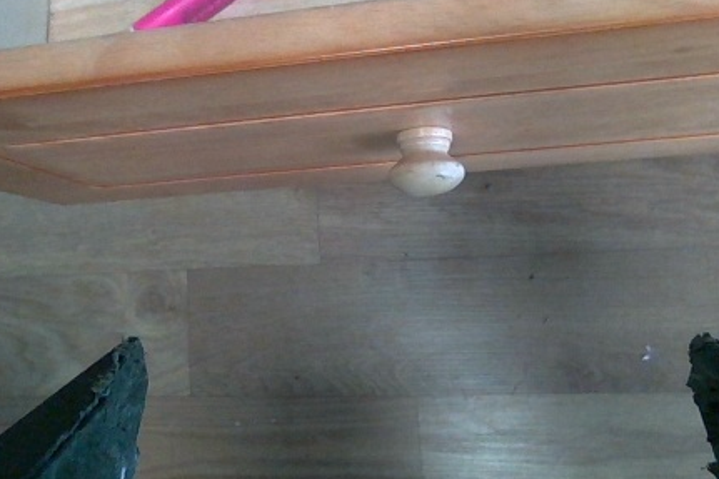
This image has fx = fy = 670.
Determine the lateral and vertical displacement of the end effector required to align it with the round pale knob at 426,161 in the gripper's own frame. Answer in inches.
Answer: right by 0.6, down by 0.9
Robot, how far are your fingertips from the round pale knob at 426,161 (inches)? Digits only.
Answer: 4.6
